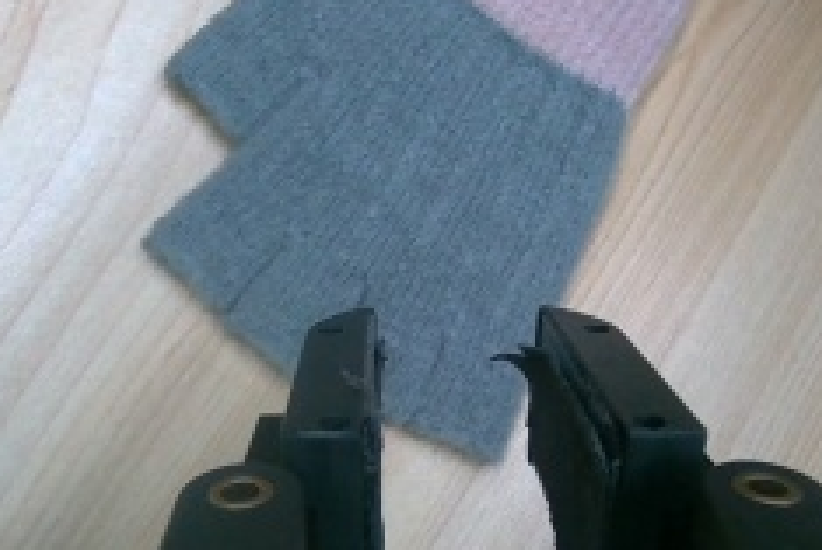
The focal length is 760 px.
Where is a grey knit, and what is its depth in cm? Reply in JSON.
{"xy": [404, 197], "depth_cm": 18.2}
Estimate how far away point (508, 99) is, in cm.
19.1
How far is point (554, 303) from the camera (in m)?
0.19
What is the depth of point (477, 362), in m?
0.18
